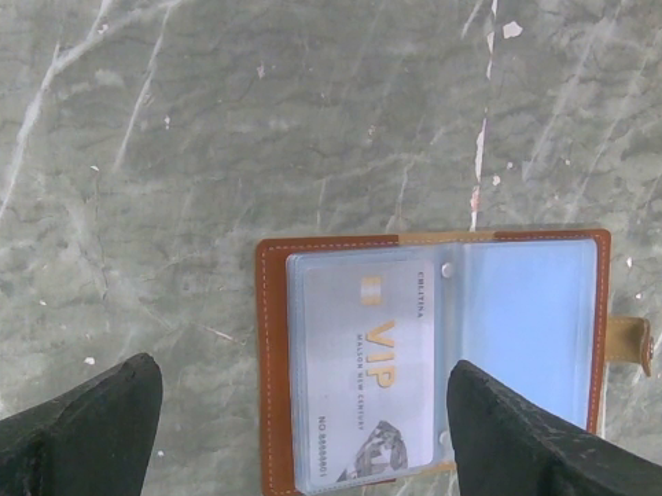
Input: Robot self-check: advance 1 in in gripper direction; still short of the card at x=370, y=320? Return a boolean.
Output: true
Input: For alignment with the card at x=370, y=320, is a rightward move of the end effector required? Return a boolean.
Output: true
